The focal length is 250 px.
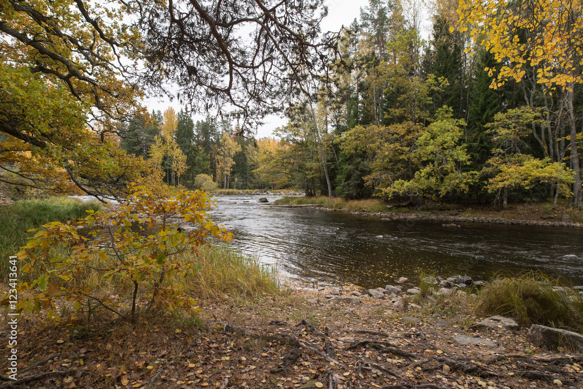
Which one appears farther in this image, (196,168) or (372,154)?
(196,168)

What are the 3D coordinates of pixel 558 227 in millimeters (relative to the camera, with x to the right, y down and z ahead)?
(13795, 1704, 12984)

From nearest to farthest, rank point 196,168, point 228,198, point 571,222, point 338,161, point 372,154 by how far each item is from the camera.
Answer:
point 571,222
point 372,154
point 338,161
point 228,198
point 196,168

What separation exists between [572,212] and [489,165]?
196 inches

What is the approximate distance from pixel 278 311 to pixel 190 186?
4681 cm

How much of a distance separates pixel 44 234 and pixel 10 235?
6.75m

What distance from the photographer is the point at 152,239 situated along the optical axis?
2.22 m

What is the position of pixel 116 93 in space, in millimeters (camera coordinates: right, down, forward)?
(-4657, -2698, 6695)

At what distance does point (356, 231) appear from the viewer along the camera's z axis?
43.4 ft

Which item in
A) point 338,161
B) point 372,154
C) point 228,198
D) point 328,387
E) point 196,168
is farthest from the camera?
point 196,168

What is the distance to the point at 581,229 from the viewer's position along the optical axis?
12.1 meters

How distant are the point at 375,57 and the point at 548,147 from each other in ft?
71.3

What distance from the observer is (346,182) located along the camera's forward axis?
2386cm

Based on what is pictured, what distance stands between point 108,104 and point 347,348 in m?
7.99

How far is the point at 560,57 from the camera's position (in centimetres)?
442

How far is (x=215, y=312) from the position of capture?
334 cm

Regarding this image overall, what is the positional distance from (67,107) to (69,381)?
3943 mm

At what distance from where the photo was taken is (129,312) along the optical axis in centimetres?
266

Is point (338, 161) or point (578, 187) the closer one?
point (578, 187)

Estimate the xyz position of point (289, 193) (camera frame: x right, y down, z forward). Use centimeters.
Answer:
(-39, -28, 4816)

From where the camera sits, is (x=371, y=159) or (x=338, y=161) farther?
(x=338, y=161)

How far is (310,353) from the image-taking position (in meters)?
2.42

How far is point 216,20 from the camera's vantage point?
384cm
